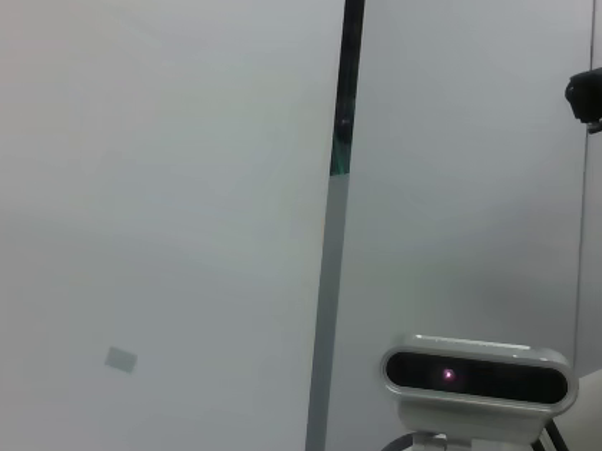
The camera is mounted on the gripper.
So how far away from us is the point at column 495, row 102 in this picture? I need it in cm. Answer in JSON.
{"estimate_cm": 147.7}
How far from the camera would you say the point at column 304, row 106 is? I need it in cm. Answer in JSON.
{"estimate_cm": 88.6}
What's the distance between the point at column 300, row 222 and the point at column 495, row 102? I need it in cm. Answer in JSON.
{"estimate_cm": 71.7}
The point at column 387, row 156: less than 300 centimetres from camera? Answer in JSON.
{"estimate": true}
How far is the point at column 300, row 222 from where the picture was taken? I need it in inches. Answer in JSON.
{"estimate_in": 34.0}
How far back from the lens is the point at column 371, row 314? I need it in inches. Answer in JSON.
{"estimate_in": 55.8}
